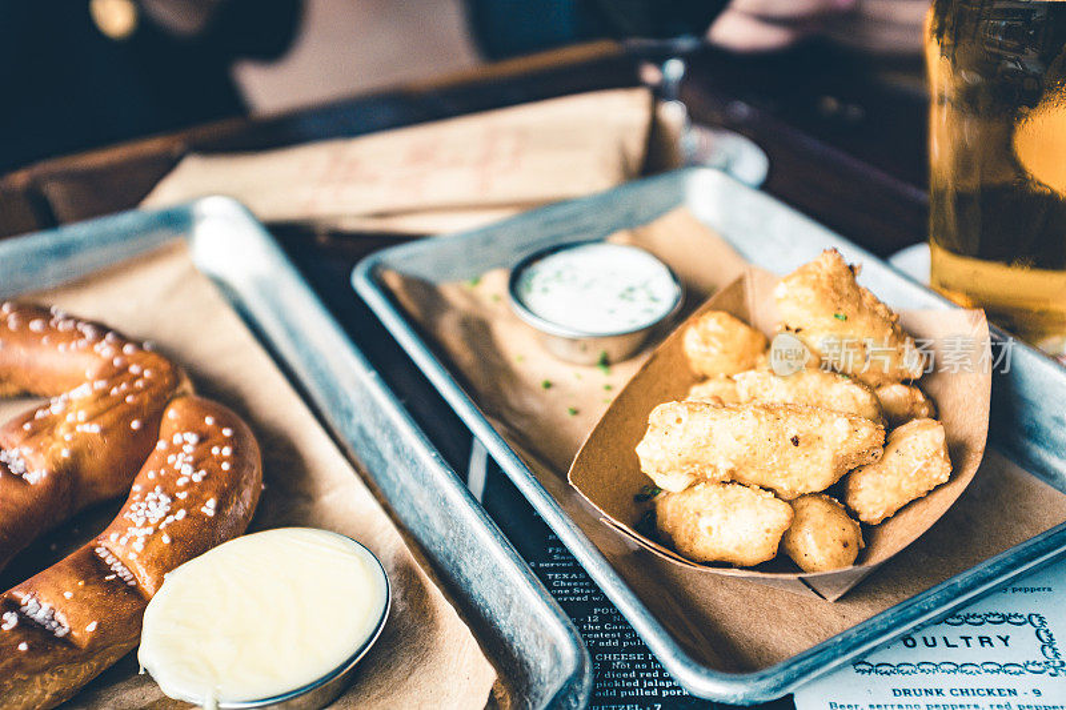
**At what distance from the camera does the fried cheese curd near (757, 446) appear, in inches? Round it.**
about 11 in

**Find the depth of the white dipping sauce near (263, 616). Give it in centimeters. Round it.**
about 26 cm

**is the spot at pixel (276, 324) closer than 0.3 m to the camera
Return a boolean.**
false

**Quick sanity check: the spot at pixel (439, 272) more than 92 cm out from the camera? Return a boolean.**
false

